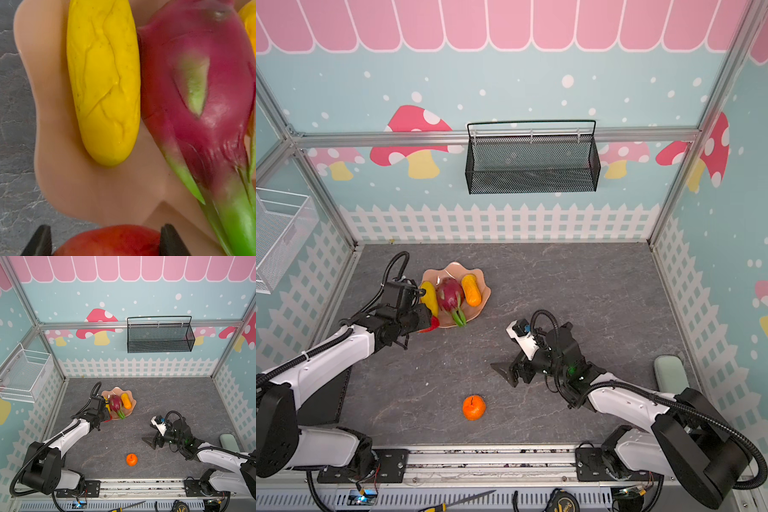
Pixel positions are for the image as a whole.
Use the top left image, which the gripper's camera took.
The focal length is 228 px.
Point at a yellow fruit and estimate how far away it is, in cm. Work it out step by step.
Position in the image: (102, 69)
Edges: (68, 71), (139, 65)
Size in pixels = sqrt((139 - 68)**2 + (71 - 65)**2) = 71 px
Physical size ~ 4.6 cm
Depth = focal length * physical size / size in pixels = 228 * 4.6 / 71 = 14.8 cm
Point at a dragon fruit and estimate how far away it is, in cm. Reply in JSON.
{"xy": [199, 82], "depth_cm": 13.1}
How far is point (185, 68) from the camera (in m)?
0.132
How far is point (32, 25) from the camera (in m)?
0.142
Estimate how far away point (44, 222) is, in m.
0.180
